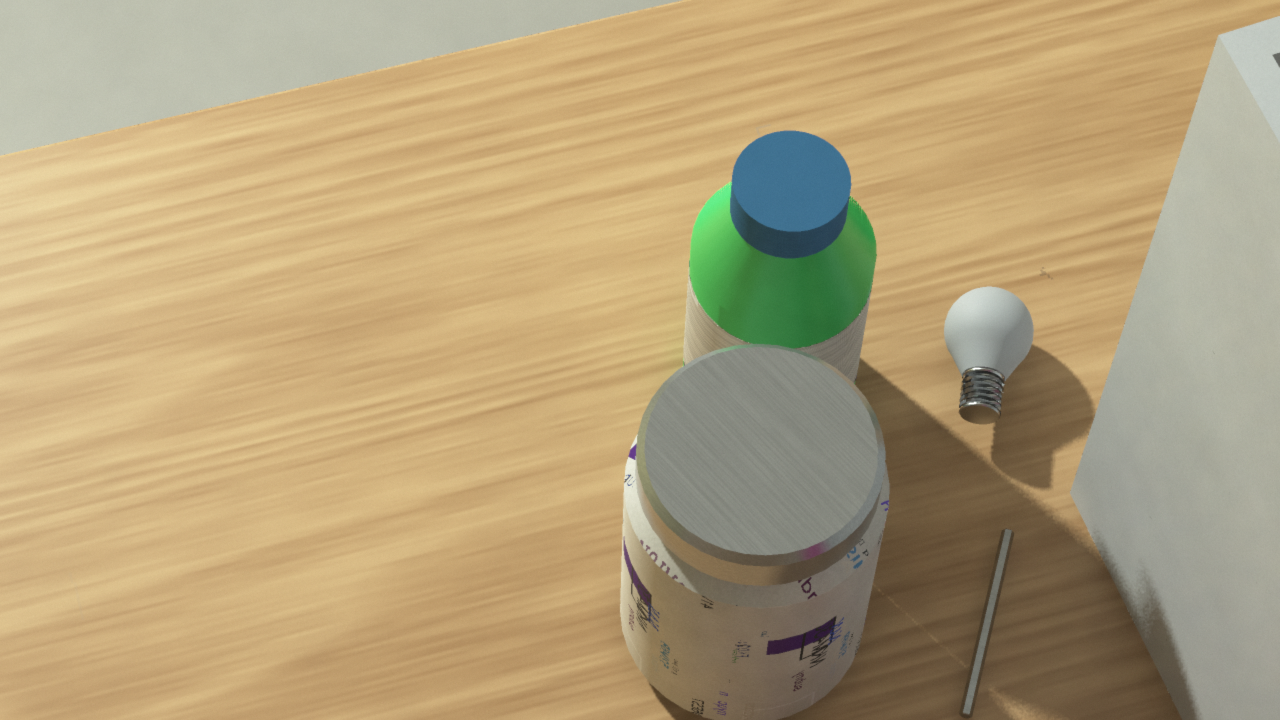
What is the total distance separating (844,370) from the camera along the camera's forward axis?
80.9cm

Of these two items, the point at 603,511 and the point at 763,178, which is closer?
the point at 763,178

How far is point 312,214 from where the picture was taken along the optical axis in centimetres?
87.3

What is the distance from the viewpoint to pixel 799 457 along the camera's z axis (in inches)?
28.55

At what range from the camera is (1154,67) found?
0.904m

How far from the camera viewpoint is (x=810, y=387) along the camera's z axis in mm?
734

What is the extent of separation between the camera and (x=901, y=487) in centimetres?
83.4

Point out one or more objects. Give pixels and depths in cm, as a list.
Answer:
- bulb (986,347): 83.2 cm

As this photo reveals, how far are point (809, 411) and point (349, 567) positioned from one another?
0.155 meters

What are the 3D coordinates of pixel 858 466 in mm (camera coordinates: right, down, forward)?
(53, 26, 724)

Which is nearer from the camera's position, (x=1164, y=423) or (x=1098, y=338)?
(x=1164, y=423)

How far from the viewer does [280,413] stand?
2.761 feet

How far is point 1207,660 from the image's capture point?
76.9cm

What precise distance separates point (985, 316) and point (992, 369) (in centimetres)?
1.5

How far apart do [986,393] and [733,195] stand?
0.115 m

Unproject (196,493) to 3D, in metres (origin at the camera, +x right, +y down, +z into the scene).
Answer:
(-0.122, 0.037, 0.829)

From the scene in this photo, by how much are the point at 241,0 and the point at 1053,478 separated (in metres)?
1.251

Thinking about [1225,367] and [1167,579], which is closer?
[1225,367]
